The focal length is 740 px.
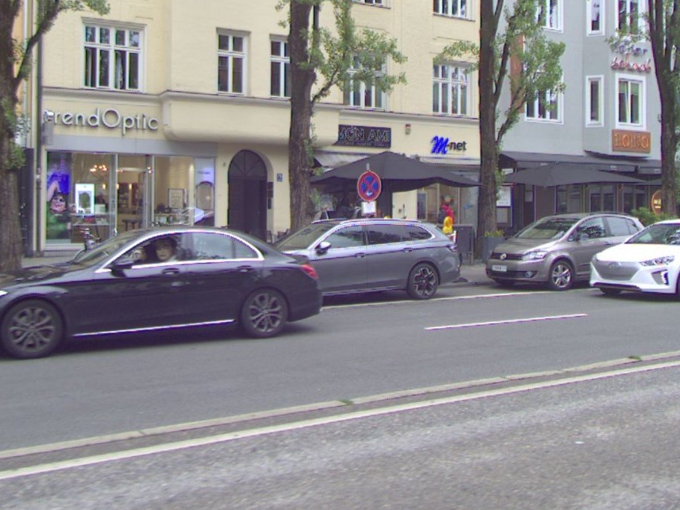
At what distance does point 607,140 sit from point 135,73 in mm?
20412

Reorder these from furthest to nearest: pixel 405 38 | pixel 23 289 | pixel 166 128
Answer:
pixel 405 38, pixel 166 128, pixel 23 289

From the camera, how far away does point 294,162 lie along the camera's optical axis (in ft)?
61.2

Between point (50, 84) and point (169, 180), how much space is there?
6.90 meters

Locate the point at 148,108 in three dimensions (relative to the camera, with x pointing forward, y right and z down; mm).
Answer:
(22472, -6008, -4411)

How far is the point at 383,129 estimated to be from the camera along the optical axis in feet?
88.1

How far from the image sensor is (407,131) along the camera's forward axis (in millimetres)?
27661

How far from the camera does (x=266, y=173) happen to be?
24969 millimetres

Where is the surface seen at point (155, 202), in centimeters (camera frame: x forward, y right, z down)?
(2356, -603, -164)

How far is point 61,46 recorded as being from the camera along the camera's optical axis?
68.8ft

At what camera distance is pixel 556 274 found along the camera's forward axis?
622 inches

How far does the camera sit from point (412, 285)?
545 inches

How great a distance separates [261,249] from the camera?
32.5 feet

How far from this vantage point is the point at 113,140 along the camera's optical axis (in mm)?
21972

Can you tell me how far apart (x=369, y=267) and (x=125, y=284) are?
224 inches

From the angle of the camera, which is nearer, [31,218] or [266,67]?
[31,218]

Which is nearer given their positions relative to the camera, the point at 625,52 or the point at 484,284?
the point at 484,284

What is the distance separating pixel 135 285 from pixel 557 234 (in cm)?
1018

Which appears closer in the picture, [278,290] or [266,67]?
[278,290]

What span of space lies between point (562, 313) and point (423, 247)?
134 inches

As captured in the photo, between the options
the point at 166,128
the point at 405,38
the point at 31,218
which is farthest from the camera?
the point at 405,38

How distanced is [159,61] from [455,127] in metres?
12.0

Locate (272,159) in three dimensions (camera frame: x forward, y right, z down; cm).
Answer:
(2487, -232, -313)
